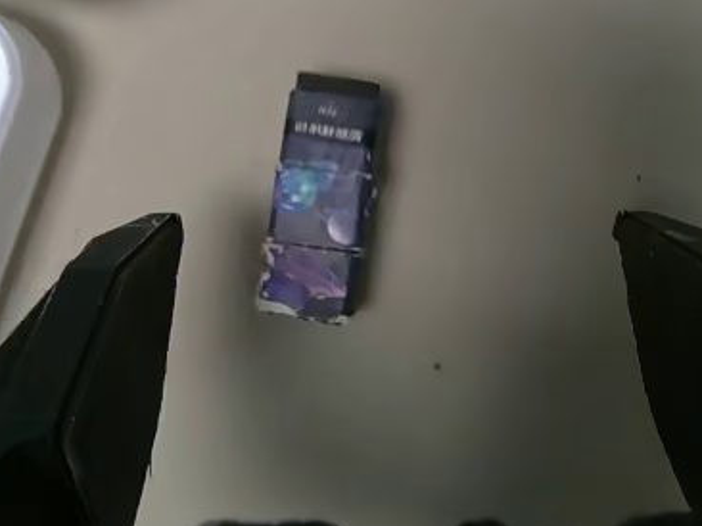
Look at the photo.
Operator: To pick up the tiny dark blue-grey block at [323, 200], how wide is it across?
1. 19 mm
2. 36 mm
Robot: 1
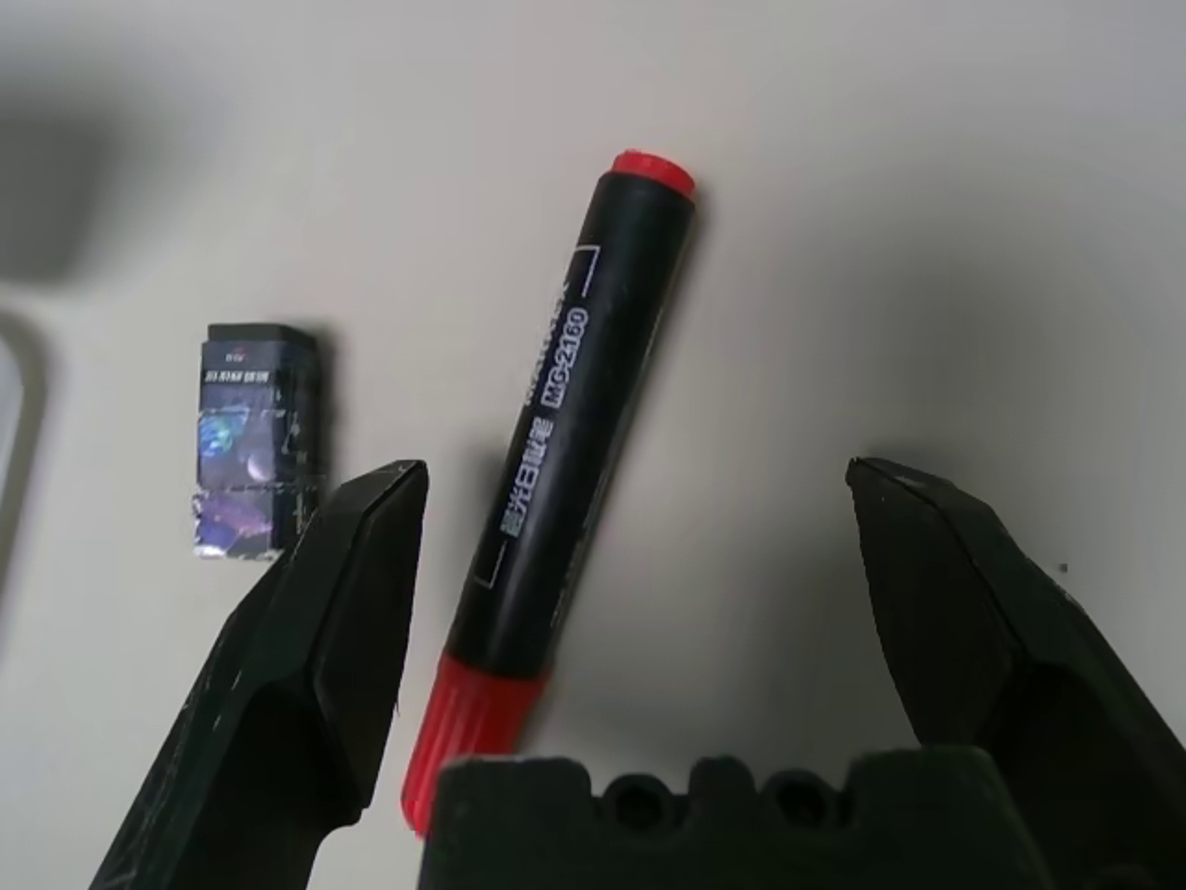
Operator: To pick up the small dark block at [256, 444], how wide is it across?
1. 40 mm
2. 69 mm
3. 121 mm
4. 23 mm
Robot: 4
